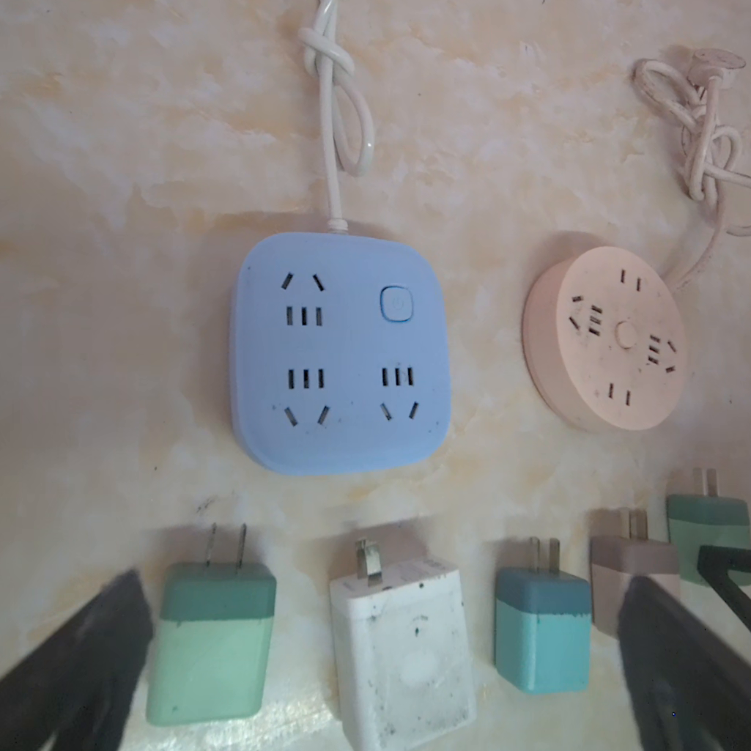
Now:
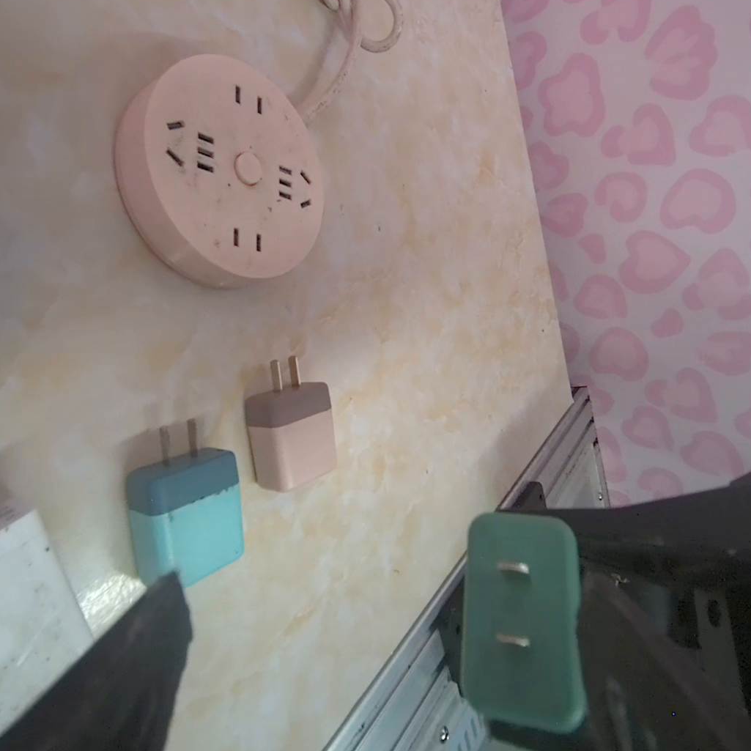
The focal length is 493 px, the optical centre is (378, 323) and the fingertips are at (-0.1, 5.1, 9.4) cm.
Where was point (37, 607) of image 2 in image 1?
[451, 647]
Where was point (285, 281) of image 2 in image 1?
[637, 436]
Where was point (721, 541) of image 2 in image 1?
out of view
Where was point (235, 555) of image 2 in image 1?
[579, 684]
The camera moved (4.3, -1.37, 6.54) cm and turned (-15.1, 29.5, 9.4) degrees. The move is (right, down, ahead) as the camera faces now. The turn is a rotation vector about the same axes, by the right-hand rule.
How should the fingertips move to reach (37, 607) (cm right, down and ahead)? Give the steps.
Match in image 1: (451, 647)
Lens distortion: small
Without the rotation = (451, 647) rotated by (15.1, -29.5, -9.4) degrees = (234, 497)
Disparity in x = 234 - 37 = 197 px
Pixels from centre = 234 - 378 = -144 px
Depth = (focal length * move right - pixels from centre * move ahead) / disparity = (493 * 4.3 - (-144) * 6.54) / 197 = (2119.9 - (-941.76)) / 197 = 3061.66 / 197 = 15.5 cm
Right of the camera ≈ -10.7 cm
Down from the camera ≈ 8.4 cm
Offset = (right, down, depth) - fingertips = (-10.7, 8.4, 15.5) - (-0.1, 5.1, 9.4) = (-10.6, 3.3, 6.1) cm
Between the fingers? no
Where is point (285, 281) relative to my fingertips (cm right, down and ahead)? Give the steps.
Match in image 1: (637, 436)
Lens distortion: small
Without the rotation = (637, 436) rotated by (15.1, -29.5, -9.4) degrees = (363, 278)
Disparity in x = 363 - 285 = 78 px
Pixels from centre = 363 - 378 = -15 px
Depth = (focal length * move right - pixels from centre * move ahead) / disparity = (493 * 4.3 - (-15) * 6.54) / 78 = (2119.9 - (-98.1)) / 78 = 2218 / 78 = 28.4 cm
Right of the camera = (x - centre x) * depth / focal length = (285 - 378) * 28.4 / 493 = -5.4 cm
Down from the camera = (y - centre y) * depth / focal length = (281 - 323) * 28.4 / 493 = -2.4 cm
Offset = (right, down, depth) - fingertips = (-5.4, -2.4, 28.4) - (-0.1, 5.1, 9.4) = (-5.3, -7.5, 19.0) cm
Between the fingers? no
